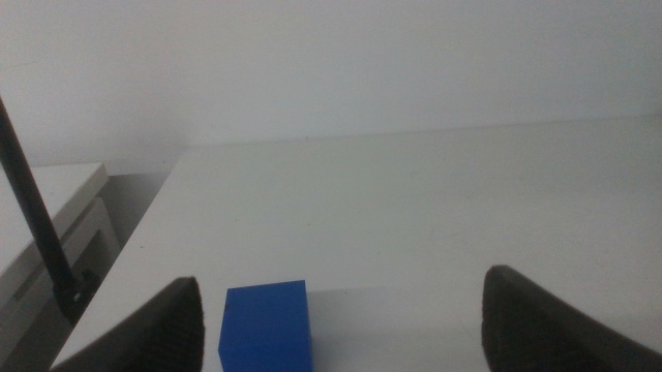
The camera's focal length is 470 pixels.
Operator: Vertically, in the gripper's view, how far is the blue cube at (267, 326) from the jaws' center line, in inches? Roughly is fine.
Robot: down by 4
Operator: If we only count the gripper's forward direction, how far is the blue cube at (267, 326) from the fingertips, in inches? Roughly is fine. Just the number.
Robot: 5
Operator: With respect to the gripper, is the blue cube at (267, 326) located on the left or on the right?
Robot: left
